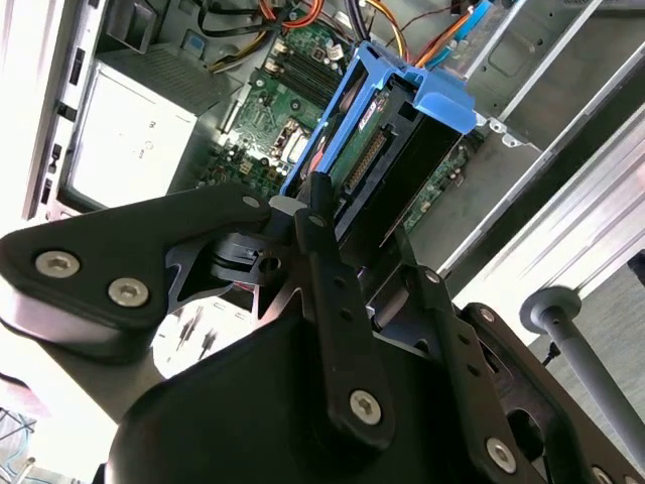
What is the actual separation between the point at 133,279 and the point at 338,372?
39 millimetres

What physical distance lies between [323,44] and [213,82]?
11.4 cm

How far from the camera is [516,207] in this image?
30.5 cm

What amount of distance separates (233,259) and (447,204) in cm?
37.7

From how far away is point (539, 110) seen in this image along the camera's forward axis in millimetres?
359

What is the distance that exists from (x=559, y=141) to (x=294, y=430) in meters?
0.298

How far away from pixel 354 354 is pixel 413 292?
0.166ft

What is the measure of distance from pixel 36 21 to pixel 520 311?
610 millimetres

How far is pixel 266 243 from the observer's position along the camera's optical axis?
0.357 ft

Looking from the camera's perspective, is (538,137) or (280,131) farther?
(280,131)

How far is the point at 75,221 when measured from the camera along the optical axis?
0.075 meters

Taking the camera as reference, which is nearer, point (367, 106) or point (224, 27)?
point (367, 106)

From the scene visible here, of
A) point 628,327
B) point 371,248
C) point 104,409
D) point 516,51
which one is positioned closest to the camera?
point 104,409

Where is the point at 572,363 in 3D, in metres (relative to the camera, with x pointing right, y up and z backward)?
(0.316, -0.156, -0.496)

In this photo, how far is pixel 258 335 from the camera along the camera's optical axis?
77mm

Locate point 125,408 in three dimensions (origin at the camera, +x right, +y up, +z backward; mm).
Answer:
(-30, -26, -61)

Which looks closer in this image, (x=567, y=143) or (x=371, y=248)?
(x=371, y=248)

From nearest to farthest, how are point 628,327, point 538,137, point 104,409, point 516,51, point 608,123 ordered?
point 104,409 < point 608,123 < point 538,137 < point 516,51 < point 628,327

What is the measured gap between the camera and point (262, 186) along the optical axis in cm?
47.7

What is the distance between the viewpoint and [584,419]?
8.9cm

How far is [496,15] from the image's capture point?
293mm

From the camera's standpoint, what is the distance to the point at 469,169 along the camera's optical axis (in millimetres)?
437

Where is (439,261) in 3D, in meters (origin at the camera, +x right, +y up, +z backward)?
(0.117, -0.022, -0.392)
